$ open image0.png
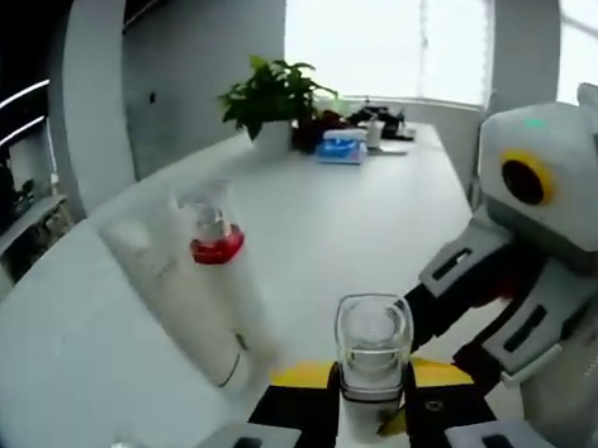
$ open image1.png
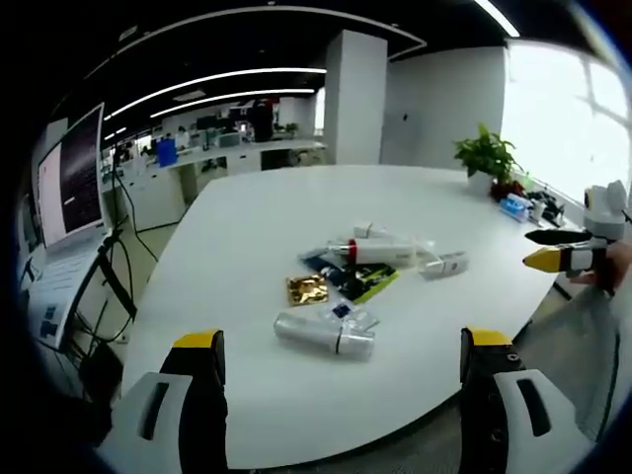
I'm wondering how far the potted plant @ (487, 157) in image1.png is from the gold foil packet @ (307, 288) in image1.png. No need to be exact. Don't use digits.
One thousand ten millimetres.
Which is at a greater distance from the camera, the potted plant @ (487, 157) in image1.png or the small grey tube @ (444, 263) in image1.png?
The potted plant.
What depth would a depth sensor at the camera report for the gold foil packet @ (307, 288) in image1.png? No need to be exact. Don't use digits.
Three hundred twenty-four millimetres.
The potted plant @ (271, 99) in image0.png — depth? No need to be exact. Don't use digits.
Seven hundred eighty-nine millimetres.
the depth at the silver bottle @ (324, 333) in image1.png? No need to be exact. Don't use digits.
Two hundred twenty-six millimetres.
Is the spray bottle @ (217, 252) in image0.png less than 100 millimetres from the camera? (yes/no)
No.
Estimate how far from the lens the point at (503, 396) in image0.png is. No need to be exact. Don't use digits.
One hundred forty-five millimetres.
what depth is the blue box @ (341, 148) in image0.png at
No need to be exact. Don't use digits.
Seven hundred thirty-nine millimetres.
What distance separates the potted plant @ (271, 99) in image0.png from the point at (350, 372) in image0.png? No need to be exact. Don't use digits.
Eight hundred thirty-seven millimetres.
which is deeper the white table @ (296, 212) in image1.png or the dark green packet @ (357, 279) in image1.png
The white table.
